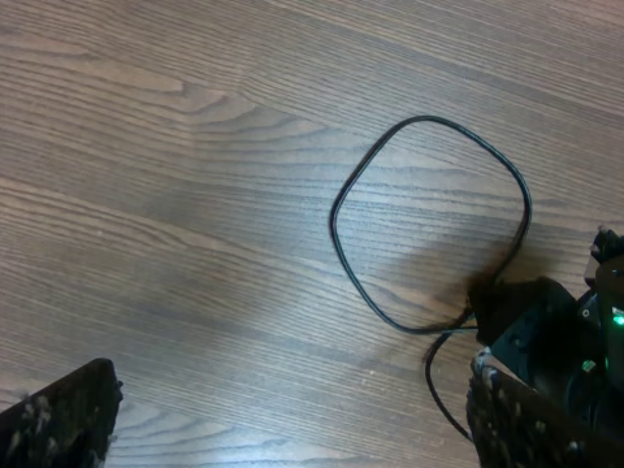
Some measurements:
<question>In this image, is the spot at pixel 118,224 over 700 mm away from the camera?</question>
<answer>no</answer>
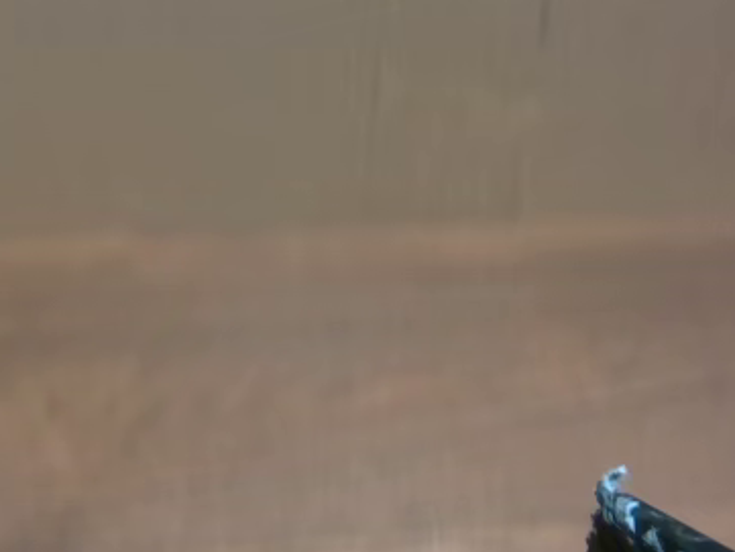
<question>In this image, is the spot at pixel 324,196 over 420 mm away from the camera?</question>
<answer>yes</answer>
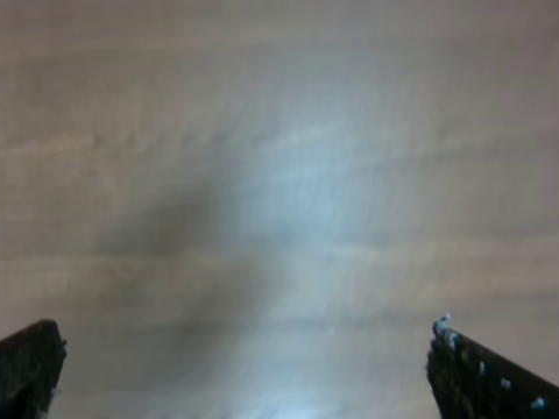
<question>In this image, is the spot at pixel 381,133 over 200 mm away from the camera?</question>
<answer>yes</answer>
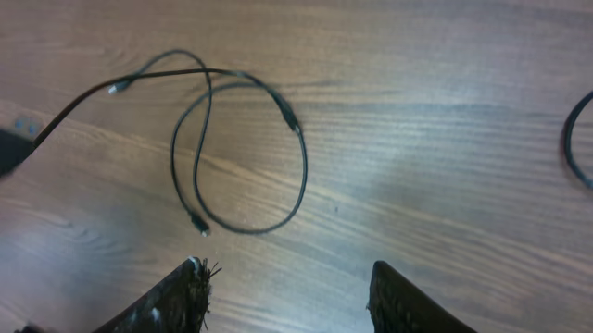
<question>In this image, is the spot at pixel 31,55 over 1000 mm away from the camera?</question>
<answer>no</answer>
